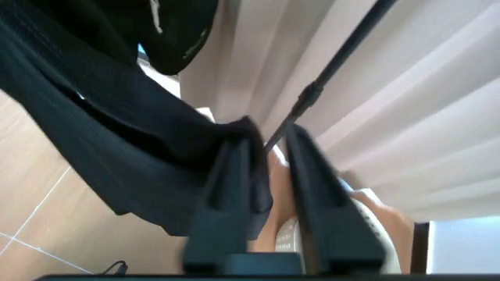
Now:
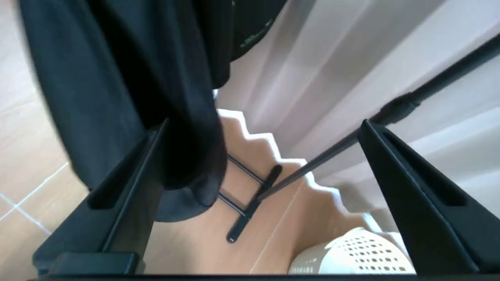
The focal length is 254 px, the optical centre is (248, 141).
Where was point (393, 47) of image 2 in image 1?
[312, 36]
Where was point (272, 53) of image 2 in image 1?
[218, 53]
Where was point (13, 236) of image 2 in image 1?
[17, 265]
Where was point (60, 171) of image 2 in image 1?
[47, 197]
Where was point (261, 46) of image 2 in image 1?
[207, 49]
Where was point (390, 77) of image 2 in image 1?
[318, 61]
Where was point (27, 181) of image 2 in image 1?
[18, 213]
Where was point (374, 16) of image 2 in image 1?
[293, 11]
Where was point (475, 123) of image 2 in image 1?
[393, 87]
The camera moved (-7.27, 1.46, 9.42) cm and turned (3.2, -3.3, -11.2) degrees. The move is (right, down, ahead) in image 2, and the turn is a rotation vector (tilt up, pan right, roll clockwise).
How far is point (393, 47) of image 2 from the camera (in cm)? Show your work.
Match in image 1: (312, 36)
Lens distortion: small
With the camera's turn undone = (312, 36) rotated by (-3.2, 3.3, 11.2) degrees = (344, 66)
Shift in x = 344 - 393 = -49 px
Pixels from centre = 344 - 248 = 96 px
Depth = (focal length · move right - pixels from centre · move ahead) / shift = (254 · (-7.27) - 96 · 9.42) / (-49) = (-1846.58 - 904.32) / (-49) = -2750.9 / (-49) = 56.1 cm
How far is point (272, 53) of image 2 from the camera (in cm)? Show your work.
Match in image 1: (218, 53)
Lens distortion: small
With the camera's turn undone = (218, 53) rotated by (-3.2, 3.3, 11.2) degrees = (249, 66)
Shift in x = 249 - 272 = -23 px
Pixels from centre = 249 - 248 = 1 px
Depth = (focal length · move right - pixels from centre · move ahead) / shift = (254 · (-7.27) - 1 · 9.42) / (-23) = (-1846.58 - 9.42) / (-23) = -1856 / (-23) = 80.7 cm
